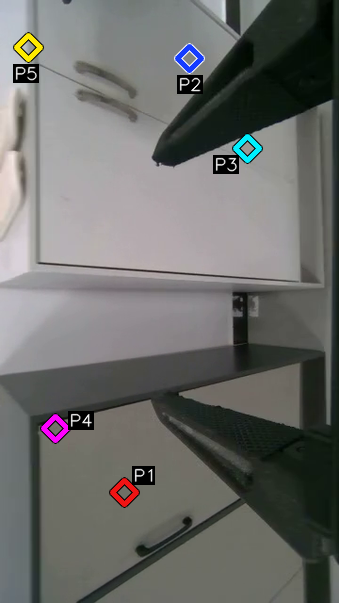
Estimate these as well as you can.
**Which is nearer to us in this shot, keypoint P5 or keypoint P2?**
keypoint P5

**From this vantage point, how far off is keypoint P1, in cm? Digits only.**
32.7

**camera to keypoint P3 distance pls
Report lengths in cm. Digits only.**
47.1

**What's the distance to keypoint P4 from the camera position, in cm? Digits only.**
28.3

